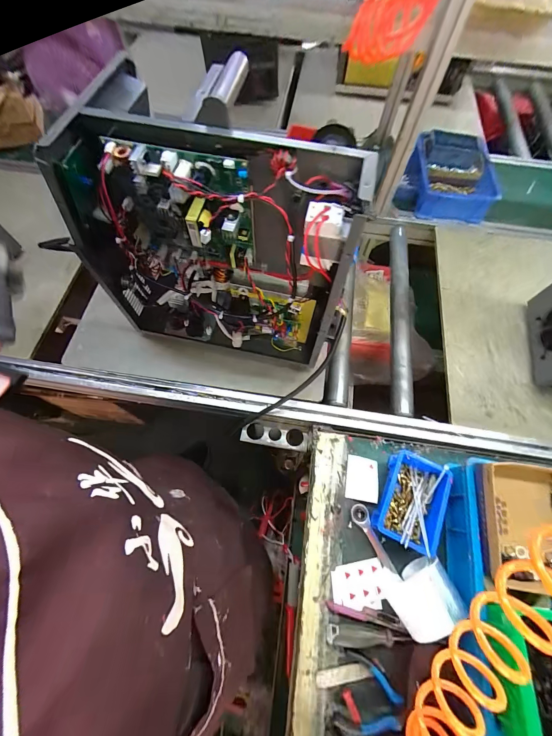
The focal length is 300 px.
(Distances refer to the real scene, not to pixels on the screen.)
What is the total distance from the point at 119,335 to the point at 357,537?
680 mm

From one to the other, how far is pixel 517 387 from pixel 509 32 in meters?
0.77

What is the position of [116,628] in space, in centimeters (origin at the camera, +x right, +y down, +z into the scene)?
(-9.2, 15.0, 17.2)

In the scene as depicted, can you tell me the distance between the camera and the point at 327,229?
367mm

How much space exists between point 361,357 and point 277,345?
32.3cm

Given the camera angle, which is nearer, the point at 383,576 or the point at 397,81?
the point at 383,576

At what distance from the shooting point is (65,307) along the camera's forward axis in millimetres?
1026

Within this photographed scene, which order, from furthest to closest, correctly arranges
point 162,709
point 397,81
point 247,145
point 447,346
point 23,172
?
point 23,172 → point 397,81 → point 447,346 → point 247,145 → point 162,709

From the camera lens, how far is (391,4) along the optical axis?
0.41 m

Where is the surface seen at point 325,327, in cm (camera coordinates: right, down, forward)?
(8.4, -6.9, 50.3)

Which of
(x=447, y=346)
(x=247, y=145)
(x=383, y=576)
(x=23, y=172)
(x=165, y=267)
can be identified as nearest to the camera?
(x=247, y=145)

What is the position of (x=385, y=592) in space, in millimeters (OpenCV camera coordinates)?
(182, 376, 497)

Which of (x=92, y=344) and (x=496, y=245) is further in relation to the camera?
(x=496, y=245)

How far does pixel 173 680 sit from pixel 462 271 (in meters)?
0.99

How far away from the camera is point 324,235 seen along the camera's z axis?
37.4 centimetres

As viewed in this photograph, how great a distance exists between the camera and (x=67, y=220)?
0.42 m

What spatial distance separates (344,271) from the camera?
1.254ft

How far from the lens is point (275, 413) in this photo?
642 millimetres

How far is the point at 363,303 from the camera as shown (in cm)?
95.8

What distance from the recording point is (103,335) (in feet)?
2.38

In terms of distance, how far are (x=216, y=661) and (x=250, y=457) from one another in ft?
3.11

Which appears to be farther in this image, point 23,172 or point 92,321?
point 23,172

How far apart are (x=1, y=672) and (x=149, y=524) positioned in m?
0.11
